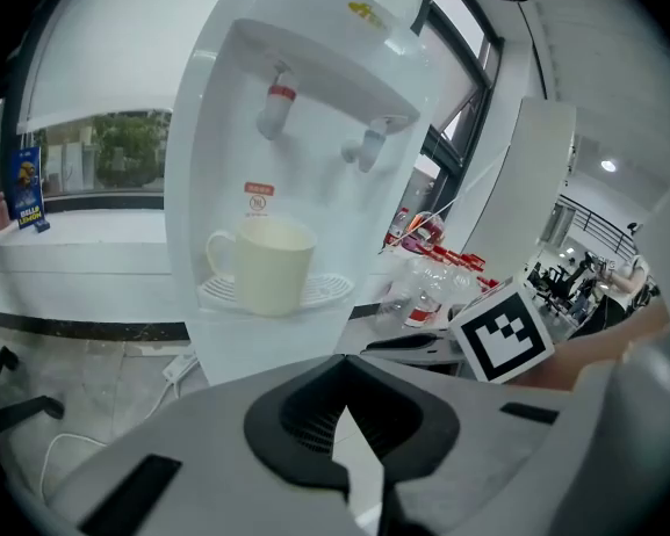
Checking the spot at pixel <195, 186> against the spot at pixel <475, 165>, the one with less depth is the spot at pixel <195, 186>.
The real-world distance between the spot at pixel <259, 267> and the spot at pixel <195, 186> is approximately 0.115 metres.
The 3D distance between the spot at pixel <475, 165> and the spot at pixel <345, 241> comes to 1.402 metres.
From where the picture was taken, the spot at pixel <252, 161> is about 0.172 metres away.
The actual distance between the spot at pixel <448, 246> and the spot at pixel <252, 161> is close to 1.338 metres.
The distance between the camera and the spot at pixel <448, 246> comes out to 1.137 metres.
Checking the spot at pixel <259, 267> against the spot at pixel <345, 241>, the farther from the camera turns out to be the spot at pixel <345, 241>.
